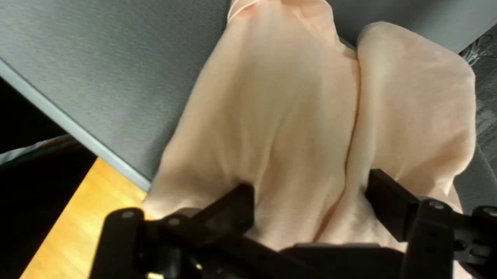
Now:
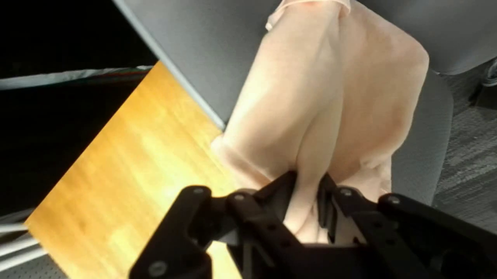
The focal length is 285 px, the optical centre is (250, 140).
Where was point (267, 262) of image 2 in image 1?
on the gripper
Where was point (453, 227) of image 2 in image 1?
on the gripper
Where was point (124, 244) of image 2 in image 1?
out of view
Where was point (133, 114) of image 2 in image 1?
[87, 213]
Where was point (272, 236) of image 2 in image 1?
on the gripper
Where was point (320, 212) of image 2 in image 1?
on the gripper
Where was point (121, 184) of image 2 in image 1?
out of view
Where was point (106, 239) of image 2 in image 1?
out of view
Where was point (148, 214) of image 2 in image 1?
out of view
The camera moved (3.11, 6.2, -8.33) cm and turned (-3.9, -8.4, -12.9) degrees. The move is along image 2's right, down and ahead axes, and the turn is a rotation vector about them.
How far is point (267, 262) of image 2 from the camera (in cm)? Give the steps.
In image 1: it moves with the camera, so can't triangulate
Estimated depth ≈ 8.7 cm
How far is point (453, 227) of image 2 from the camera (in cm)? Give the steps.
In image 1: it moves with the camera, so can't triangulate
Estimated depth ≈ 10.2 cm
